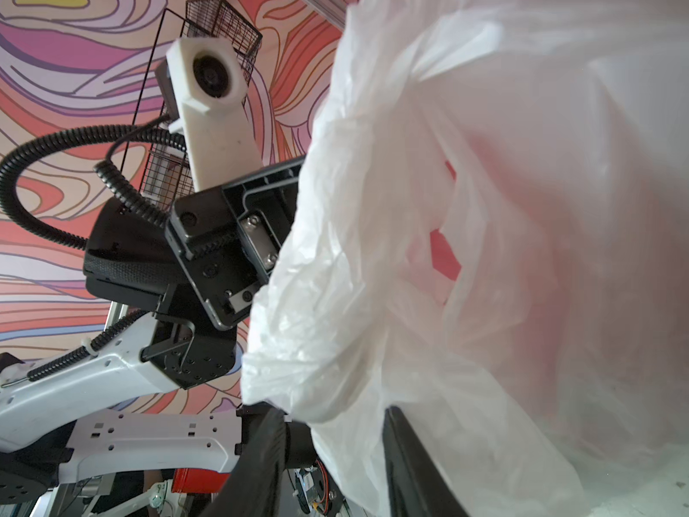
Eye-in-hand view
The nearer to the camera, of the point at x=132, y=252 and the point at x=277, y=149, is the point at x=132, y=252.
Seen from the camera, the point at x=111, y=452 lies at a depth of 0.318 metres.
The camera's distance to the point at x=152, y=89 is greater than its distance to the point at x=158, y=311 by 0.320 metres.
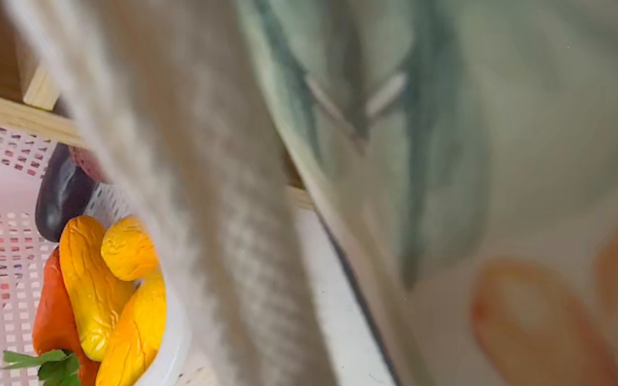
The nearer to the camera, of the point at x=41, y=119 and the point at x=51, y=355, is the point at x=41, y=119.
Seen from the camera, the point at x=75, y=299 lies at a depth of 0.362 metres.
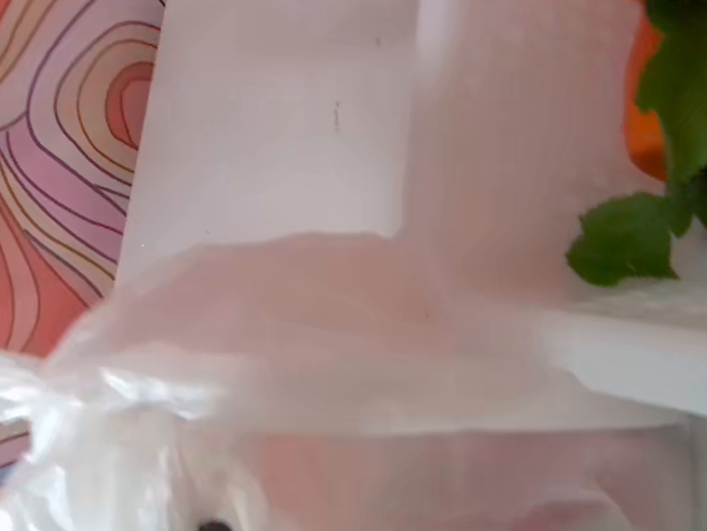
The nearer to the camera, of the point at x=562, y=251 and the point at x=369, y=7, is the point at x=562, y=251.
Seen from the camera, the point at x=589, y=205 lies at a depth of 0.263 metres.
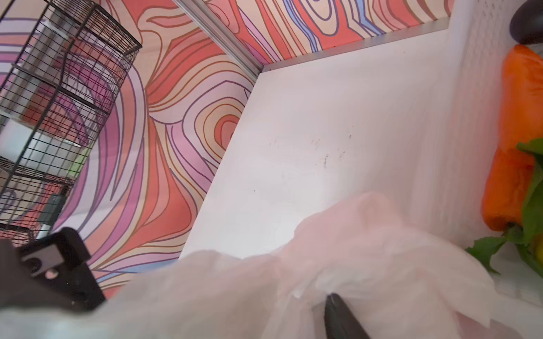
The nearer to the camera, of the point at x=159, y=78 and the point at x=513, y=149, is the point at x=513, y=149.
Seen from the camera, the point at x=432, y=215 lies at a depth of 0.170 metres.
